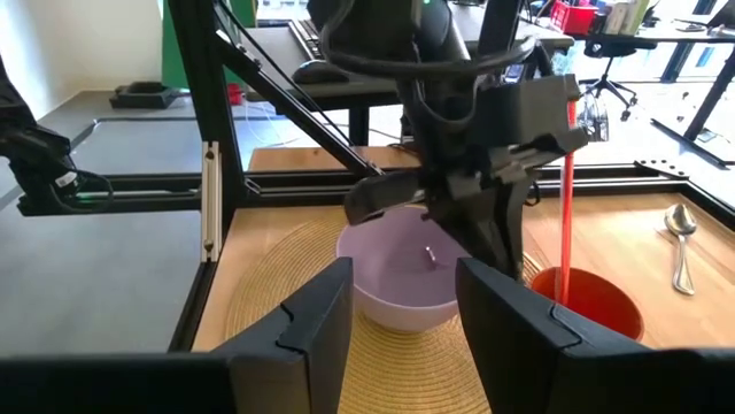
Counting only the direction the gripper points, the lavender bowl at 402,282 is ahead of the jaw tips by 271 millimetres.
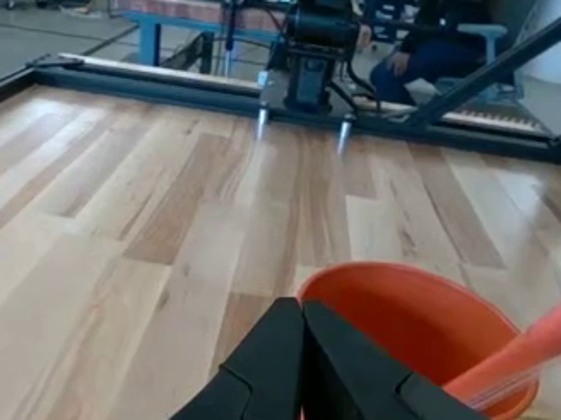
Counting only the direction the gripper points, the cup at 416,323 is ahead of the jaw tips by 108 millimetres.
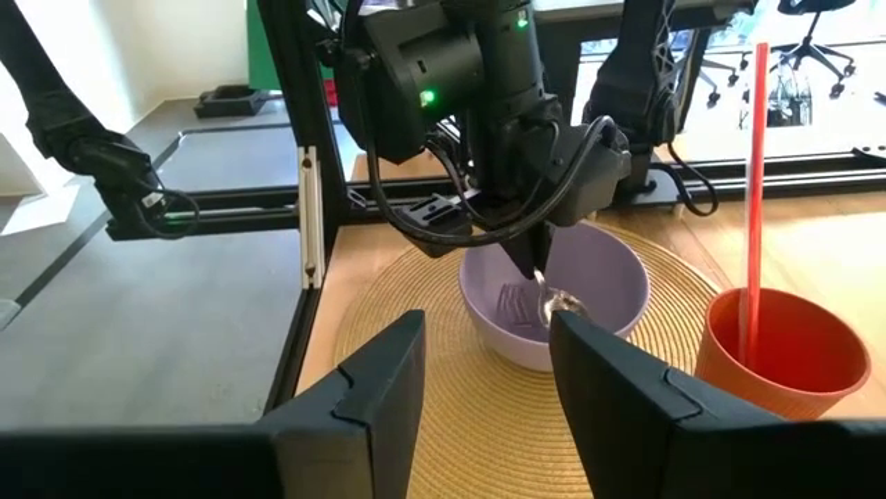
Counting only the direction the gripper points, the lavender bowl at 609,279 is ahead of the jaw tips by 256 millimetres.
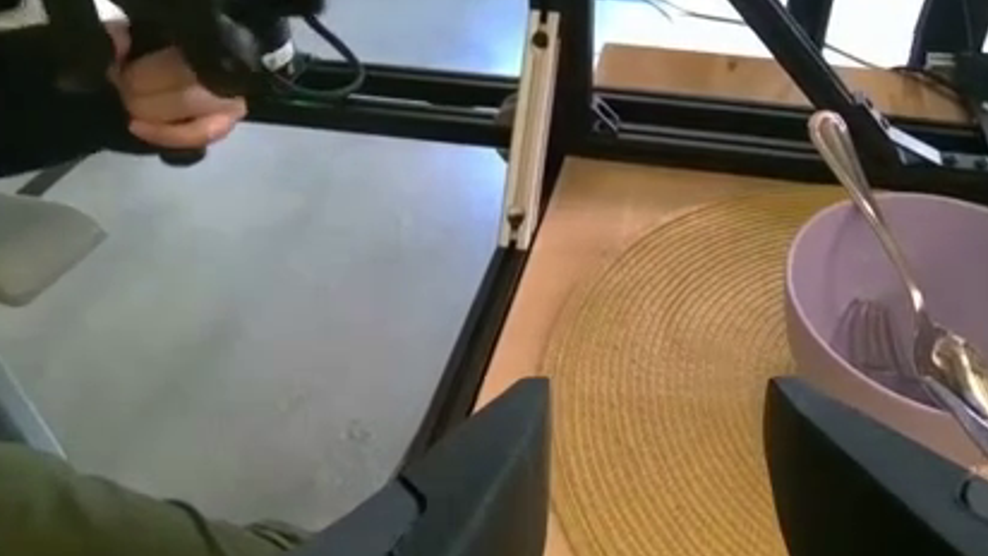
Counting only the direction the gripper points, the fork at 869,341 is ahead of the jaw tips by 280 millimetres.
